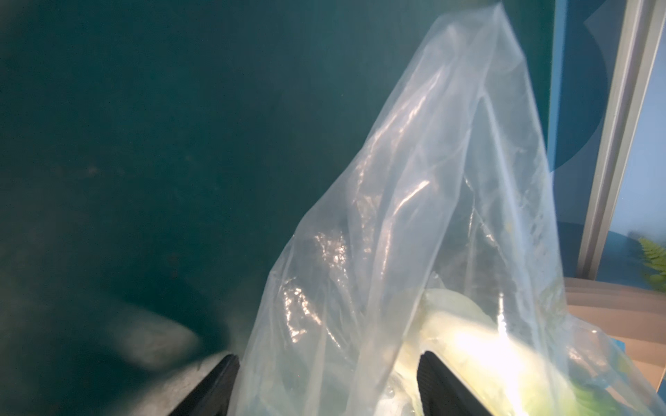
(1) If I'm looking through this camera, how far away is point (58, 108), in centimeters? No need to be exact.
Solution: Depth: 6 centimeters.
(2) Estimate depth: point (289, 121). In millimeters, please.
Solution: It's 102 millimeters away.
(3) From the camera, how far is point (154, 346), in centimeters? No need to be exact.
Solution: Roughly 8 centimeters.
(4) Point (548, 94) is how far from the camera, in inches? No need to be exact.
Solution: 13 inches.
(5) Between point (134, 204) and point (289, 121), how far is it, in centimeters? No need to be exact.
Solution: Straight line: 6 centimeters.
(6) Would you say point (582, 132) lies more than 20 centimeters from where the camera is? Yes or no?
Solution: yes
